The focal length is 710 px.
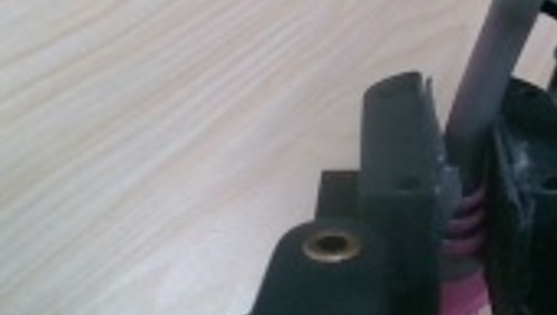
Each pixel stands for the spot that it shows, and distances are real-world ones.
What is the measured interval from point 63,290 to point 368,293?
0.687 feet

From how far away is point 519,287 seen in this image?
0.255ft

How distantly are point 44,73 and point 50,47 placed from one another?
15 mm

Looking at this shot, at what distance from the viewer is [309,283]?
69 millimetres

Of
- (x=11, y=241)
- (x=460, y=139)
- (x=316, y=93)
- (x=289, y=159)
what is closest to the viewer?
(x=460, y=139)

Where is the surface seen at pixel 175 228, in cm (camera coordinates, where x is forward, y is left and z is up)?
(27.8, 3.7, -2.6)

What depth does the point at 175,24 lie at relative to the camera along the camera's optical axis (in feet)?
1.111

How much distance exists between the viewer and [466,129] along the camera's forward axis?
0.296 feet

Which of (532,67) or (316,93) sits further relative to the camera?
(532,67)

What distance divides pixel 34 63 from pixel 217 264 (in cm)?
11.7

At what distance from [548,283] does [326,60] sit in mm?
275

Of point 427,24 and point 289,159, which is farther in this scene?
point 427,24

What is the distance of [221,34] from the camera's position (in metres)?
0.342

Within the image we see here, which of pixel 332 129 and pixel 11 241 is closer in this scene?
pixel 11 241

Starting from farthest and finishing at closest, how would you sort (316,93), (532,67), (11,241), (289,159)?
(532,67)
(316,93)
(289,159)
(11,241)

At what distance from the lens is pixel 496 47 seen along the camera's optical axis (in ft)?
0.273

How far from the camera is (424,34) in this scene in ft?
1.217

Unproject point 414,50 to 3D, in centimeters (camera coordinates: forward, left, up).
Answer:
(36.2, -7.1, 5.6)

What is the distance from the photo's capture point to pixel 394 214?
7.9 cm

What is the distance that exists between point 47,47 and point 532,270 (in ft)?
0.909

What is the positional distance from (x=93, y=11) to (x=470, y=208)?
0.275 metres

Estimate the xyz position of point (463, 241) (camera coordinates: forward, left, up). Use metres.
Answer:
(0.094, -0.025, -0.011)

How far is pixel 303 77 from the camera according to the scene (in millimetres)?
336
